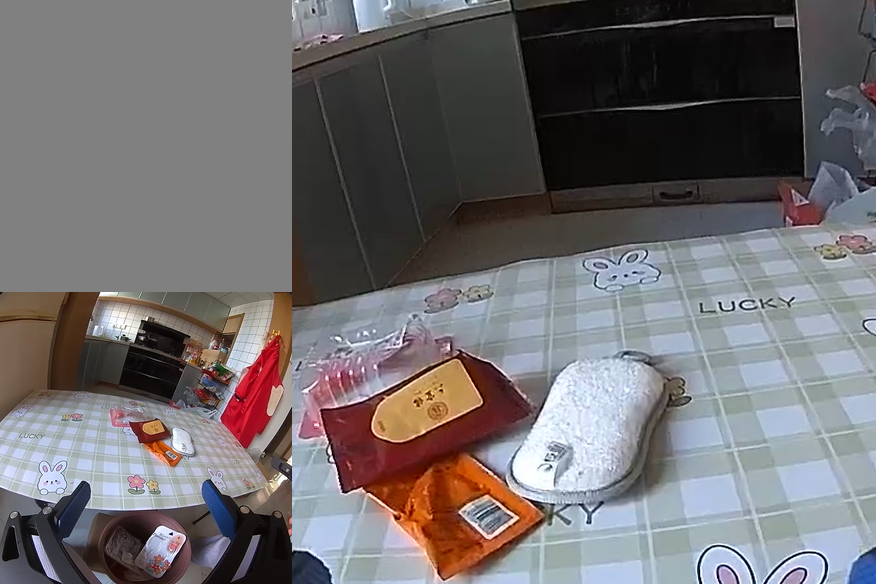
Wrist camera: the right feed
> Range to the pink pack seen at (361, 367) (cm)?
~55.9 cm
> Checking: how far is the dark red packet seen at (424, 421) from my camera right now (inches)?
~18.5 in
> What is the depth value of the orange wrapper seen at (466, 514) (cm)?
~41.5 cm
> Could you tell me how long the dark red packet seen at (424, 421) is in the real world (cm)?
~14.8 cm
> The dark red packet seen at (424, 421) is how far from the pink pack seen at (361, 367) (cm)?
~13.0 cm
